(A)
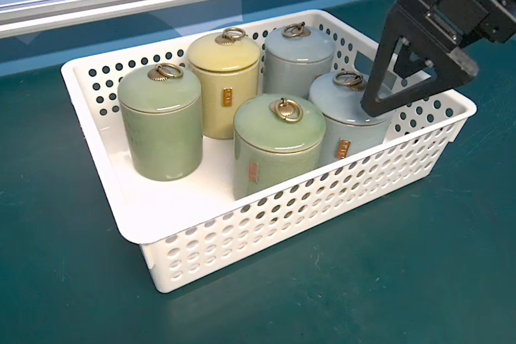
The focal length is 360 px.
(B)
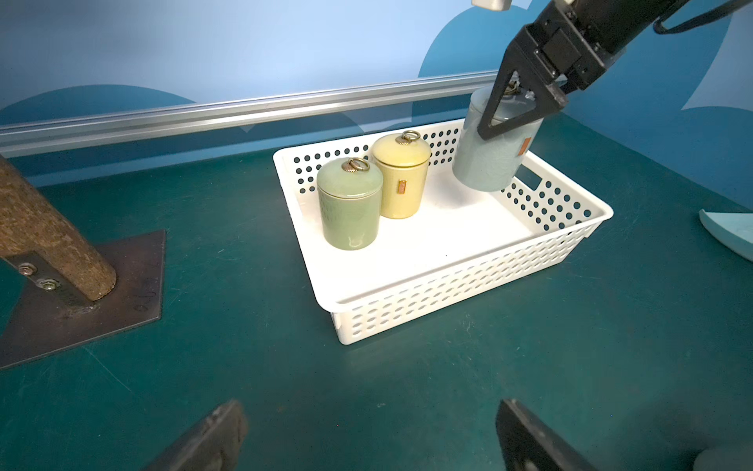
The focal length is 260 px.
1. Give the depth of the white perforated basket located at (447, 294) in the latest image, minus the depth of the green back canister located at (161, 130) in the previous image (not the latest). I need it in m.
-0.06 m
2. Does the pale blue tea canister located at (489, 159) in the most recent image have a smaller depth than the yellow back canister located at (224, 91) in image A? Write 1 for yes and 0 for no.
1
